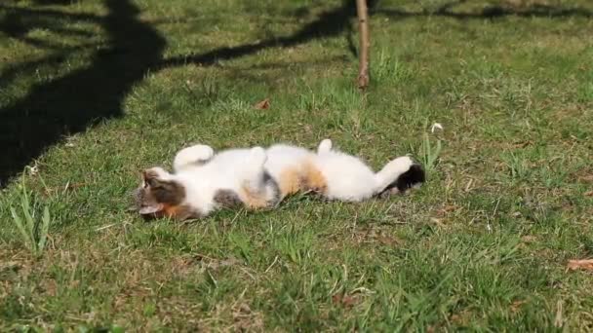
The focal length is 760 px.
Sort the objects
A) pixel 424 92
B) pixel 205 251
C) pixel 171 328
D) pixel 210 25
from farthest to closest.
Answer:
pixel 210 25
pixel 424 92
pixel 205 251
pixel 171 328

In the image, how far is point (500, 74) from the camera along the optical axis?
7027mm

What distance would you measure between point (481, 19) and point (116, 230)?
7.11 m

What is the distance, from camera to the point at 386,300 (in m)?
3.01

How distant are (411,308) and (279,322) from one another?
0.51 meters

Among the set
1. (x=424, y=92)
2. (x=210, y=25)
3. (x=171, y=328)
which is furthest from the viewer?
(x=210, y=25)

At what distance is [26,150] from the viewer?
5.38m

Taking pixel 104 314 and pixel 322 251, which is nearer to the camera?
pixel 104 314

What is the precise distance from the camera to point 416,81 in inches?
275

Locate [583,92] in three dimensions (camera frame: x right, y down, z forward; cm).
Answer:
(243, -62, 645)

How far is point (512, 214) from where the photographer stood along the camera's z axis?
412 centimetres

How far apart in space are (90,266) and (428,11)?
7.73 meters

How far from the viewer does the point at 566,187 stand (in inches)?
179

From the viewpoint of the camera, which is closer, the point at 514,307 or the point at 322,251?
the point at 514,307

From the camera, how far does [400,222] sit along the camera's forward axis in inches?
158

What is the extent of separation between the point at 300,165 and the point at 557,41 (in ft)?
17.4

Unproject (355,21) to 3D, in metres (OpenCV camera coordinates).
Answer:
(0.75, -1.84, 9.68)

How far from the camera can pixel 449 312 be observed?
3006mm

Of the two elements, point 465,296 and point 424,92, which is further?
point 424,92

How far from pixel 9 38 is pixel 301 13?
12.3ft

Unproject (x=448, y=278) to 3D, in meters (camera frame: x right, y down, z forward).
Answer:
(0.62, 0.46, 3.12)

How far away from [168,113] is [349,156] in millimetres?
2085

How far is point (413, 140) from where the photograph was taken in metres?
5.48
